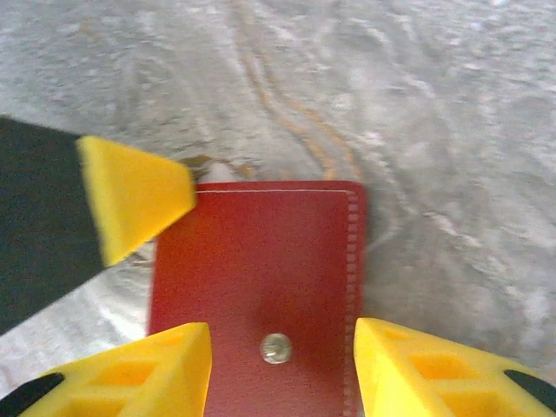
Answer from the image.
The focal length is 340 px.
<question>Gripper needs to face the red card holder at [263, 261]. What's the shift across and up/down? In cm, please. Round it.</question>
<answer>left: 1 centimeter, then up: 1 centimeter</answer>
